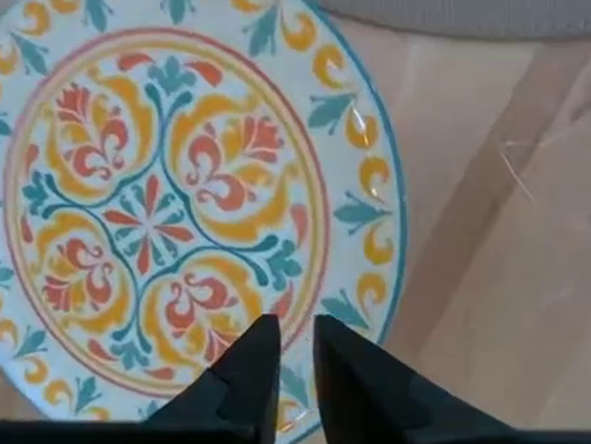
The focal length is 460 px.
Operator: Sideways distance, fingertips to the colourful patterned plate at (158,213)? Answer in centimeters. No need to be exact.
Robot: Close to 5cm left.
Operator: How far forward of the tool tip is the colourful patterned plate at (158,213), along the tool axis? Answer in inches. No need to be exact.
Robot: The colourful patterned plate at (158,213): 4in.
